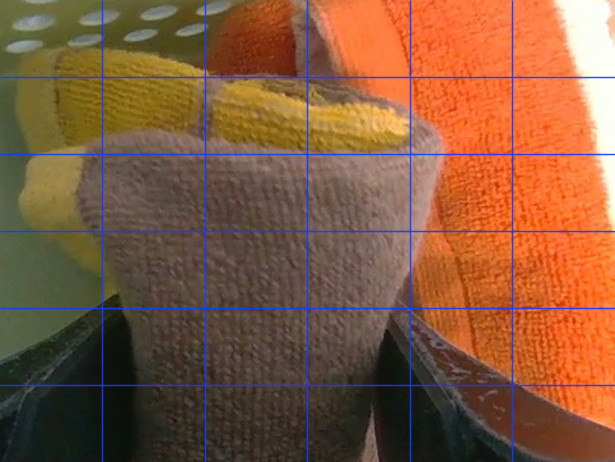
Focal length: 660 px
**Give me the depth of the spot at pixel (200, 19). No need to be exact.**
6 in

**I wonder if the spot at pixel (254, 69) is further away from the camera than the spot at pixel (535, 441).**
Yes

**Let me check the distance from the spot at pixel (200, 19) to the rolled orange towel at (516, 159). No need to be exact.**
3 in

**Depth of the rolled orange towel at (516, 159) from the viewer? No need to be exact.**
6 in

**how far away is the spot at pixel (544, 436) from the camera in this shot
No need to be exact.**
3 in

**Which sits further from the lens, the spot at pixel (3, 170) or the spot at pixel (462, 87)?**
The spot at pixel (3, 170)

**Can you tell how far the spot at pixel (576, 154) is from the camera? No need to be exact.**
6 in

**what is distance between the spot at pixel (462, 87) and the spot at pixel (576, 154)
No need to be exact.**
1 in

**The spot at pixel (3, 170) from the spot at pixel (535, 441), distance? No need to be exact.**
6 in

